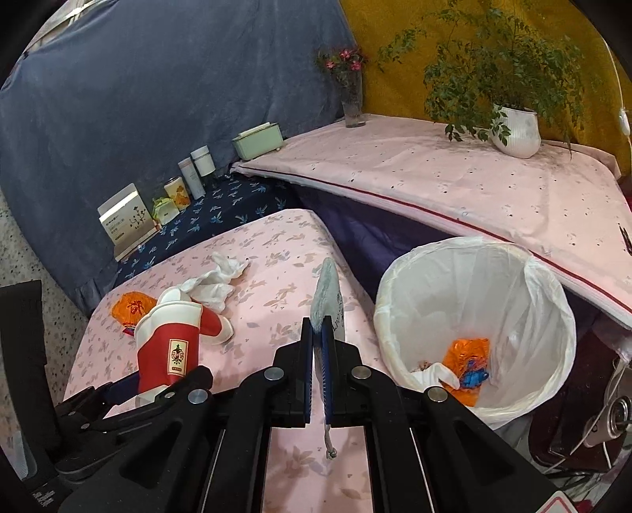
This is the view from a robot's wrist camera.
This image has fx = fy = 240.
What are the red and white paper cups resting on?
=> They are on a surface covered with a pale pink, patterned cloth.
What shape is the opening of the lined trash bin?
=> Round
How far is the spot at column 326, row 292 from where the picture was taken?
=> about 0.137 m
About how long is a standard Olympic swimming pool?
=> An Olympic swimming pool is 50 metres long.
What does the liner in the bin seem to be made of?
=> It seems to be made of thin, whitish plastic.
